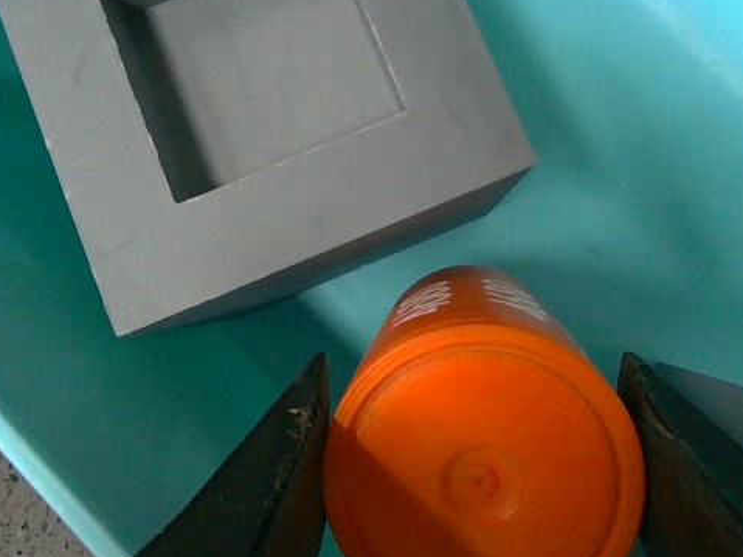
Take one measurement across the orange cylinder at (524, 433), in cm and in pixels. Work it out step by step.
True span ≈ 4.1 cm
Endpoints: (331, 433), (635, 433)
Apparent span = 635 - 331 = 304 px
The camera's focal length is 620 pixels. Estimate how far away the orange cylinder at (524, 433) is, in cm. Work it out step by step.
Depth = focal length * true span / apparent span = 620 * 4.1 / 304 = 8.4 cm
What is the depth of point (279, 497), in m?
0.069
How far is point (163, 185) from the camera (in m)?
0.122
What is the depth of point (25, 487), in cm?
19.9
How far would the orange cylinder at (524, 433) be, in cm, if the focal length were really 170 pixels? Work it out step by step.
Depth = focal length * true span / apparent span = 170 * 4.1 / 304 = 2.3 cm
